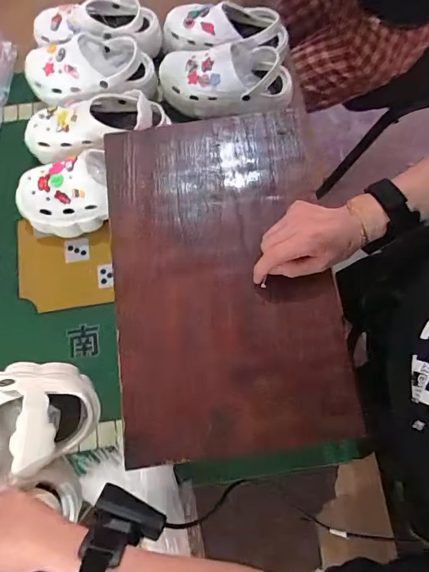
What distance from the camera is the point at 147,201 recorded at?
49.8 cm

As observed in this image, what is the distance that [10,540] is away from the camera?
348mm

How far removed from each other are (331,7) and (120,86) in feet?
2.048

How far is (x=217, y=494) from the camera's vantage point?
2.175 ft

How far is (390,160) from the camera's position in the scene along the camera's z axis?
151.9 centimetres

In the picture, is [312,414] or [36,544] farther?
[312,414]

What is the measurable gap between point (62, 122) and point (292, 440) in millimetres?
672

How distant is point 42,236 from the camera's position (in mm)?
769

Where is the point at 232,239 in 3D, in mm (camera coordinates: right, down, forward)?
(22, -55, 489)

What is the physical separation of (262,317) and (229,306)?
4.0 centimetres

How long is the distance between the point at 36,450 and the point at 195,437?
15.1 centimetres

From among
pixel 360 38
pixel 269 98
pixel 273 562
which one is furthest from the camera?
pixel 360 38

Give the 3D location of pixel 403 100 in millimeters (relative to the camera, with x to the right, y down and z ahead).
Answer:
(549, -537, 1162)

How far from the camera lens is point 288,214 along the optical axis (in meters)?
0.436

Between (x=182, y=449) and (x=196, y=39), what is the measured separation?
776 millimetres

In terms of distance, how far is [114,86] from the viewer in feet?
2.597

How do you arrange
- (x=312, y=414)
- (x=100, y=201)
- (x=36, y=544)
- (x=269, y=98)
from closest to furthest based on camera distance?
(x=36, y=544)
(x=312, y=414)
(x=100, y=201)
(x=269, y=98)

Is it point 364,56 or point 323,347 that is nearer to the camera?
point 323,347

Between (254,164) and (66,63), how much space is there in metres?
0.495

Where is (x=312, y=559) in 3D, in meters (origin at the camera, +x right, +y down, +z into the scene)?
(0.152, 0.425, 0.626)

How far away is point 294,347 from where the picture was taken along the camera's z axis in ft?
1.434

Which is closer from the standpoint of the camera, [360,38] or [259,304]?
[259,304]

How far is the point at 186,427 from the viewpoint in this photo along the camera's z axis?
417 millimetres
